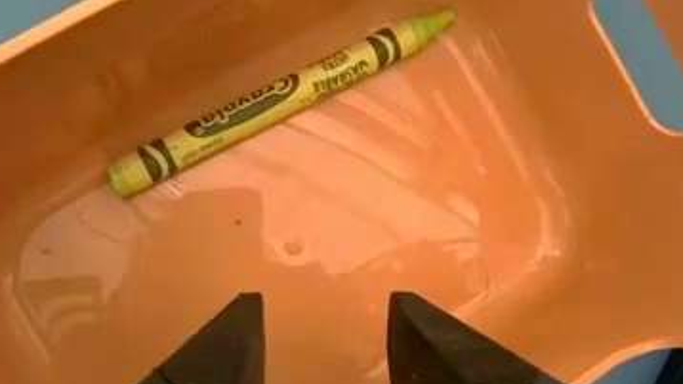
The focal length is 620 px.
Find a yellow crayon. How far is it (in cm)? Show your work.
Pixel: (392, 44)
Edges: (111, 183), (452, 13)
Span in the image = sqrt((452 - 111)^2 + (183 - 13)^2) = 381 px
Physical span ≈ 9.2 cm
Distance from the camera = focal length * physical span / span in the image = 620 * 9.2 / 381 = 15.0 cm
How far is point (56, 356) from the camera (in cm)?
14.6
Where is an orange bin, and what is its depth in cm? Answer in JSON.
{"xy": [485, 184], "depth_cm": 16.0}
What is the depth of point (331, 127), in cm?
15.4
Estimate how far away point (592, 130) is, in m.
0.14
